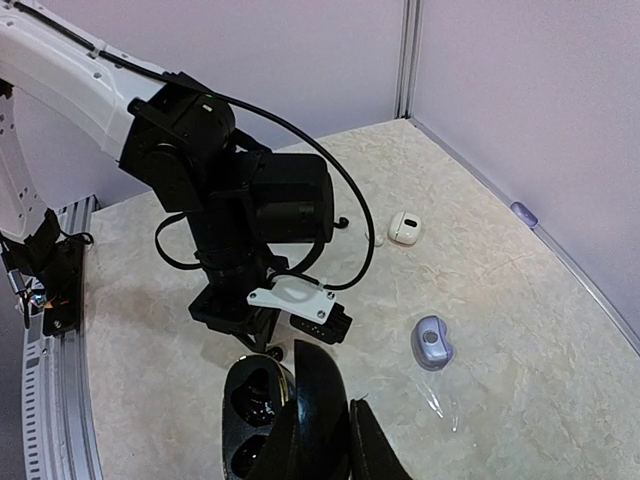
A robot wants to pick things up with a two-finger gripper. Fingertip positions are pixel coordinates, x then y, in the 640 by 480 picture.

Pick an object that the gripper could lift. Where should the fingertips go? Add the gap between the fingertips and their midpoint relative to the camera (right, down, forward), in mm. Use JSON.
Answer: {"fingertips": [[380, 227], [425, 237]], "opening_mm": 68, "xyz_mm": [121, -10, 496]}

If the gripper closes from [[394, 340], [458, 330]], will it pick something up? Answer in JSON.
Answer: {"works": true}

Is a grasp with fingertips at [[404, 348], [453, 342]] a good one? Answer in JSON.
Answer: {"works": true}

